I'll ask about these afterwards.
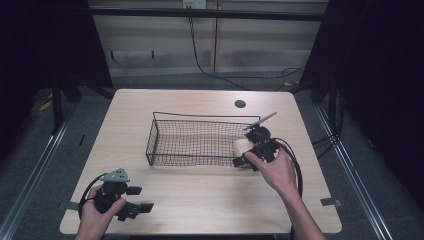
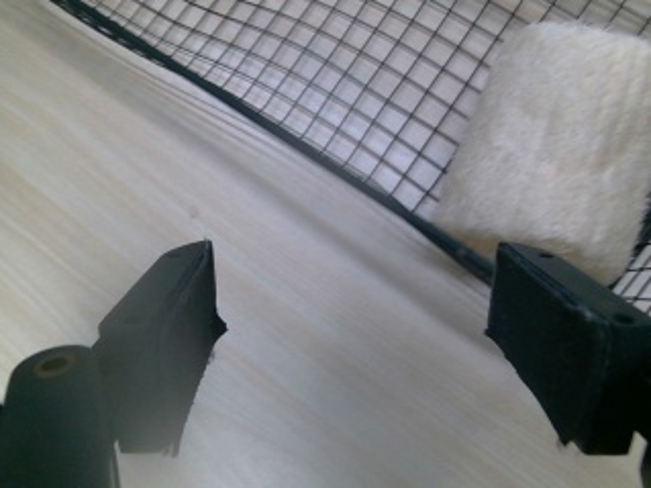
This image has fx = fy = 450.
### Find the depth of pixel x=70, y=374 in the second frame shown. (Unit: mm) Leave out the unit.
61

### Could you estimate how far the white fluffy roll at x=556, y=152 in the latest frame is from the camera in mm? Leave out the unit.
137

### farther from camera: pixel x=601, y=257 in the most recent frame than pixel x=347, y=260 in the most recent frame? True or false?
False.

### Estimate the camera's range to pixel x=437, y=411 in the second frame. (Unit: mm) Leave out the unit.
195

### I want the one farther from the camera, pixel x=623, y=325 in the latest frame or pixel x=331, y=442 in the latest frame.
pixel x=331, y=442 in the latest frame

